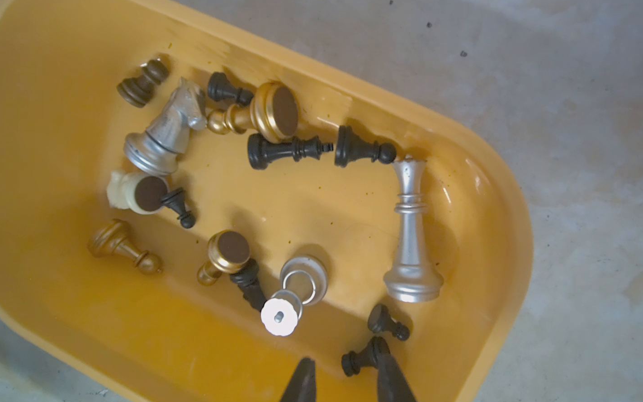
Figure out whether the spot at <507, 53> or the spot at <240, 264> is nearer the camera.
spot at <507, 53>
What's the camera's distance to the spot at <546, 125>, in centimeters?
14.7
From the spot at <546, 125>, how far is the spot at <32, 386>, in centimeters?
41.7
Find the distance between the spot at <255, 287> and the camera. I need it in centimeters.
19.3
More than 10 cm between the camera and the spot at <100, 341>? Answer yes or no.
yes
